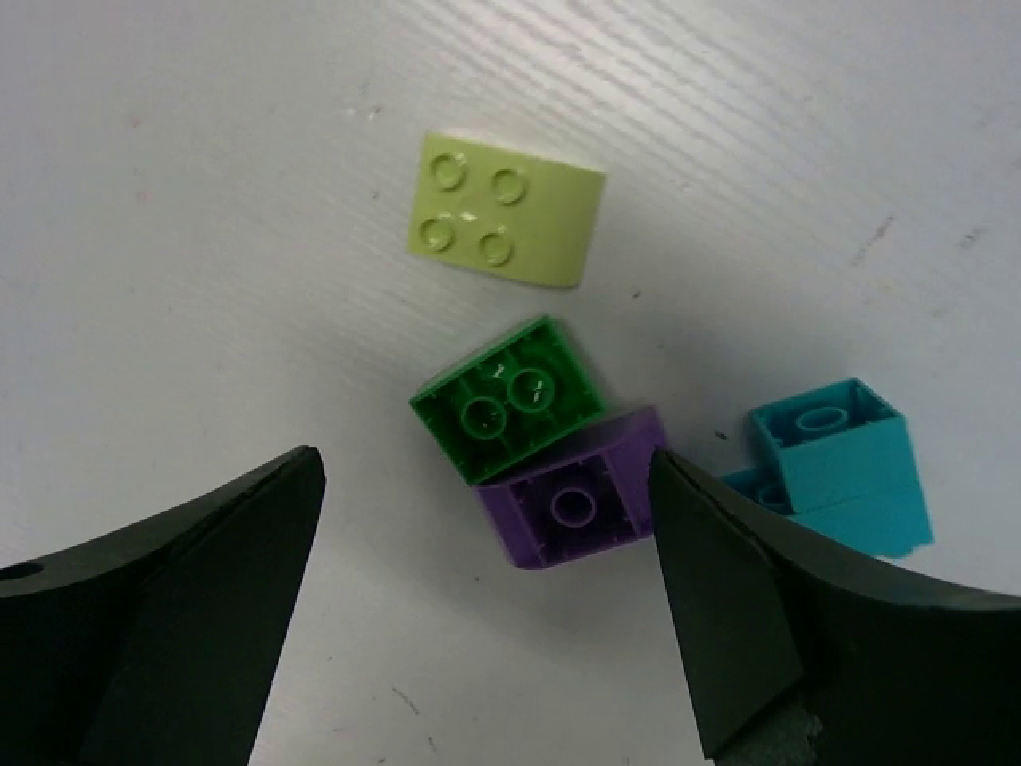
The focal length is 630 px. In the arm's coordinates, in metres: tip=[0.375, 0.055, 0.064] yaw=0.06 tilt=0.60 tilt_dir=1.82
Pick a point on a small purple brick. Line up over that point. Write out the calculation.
Small purple brick: at (571, 503)
Going straight down, the gripper lands at: (504, 418)
Offset right in the picture ≈ 0.020 m
Offset up in the picture ≈ -0.028 m
Picture right, in the arm's axes = (cos(yaw), sin(yaw)) = (cos(0.06), sin(0.06)) = (0.998, 0.060)
Picture up, in the arm's axes = (-sin(yaw), cos(yaw)) = (-0.060, 0.998)
Move = offset right · picture right + offset up · picture up = 0.020 · (0.998, 0.060) + (-0.028) · (-0.060, 0.998) = (0.022, -0.027) m
Goal = tip + move = (0.375, 0.055) + (0.022, -0.027) = (0.397, 0.028) m
Length of the move = √(0.022² + (-0.027)²) = 0.035 m
Lined up to begin with (within 0.02 m)? 0.035 ≥ 0.02, so no
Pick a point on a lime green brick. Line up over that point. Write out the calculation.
Lime green brick: at (498, 211)
Going straight down, the gripper lands at: (504, 418)
Offset right in the picture ≈ -0.002 m
Offset up in the picture ≈ 0.057 m
Picture right, in the arm's axes = (cos(yaw), sin(yaw)) = (cos(0.06), sin(0.06)) = (0.998, 0.060)
Picture up, in the arm's axes = (-sin(yaw), cos(yaw)) = (-0.060, 0.998)
Move = offset right · picture right + offset up · picture up = -0.002 · (0.998, 0.060) + 0.057 · (-0.060, 0.998) = (-0.005, 0.057) m
Goal = tip + move = (0.375, 0.055) + (-0.005, 0.057) = (0.370, 0.112) m
Length of the move = √((-0.005)² + 0.057²) = 0.057 m
Lined up to begin with (within 0.02 m)? 0.057 ≥ 0.02, so no
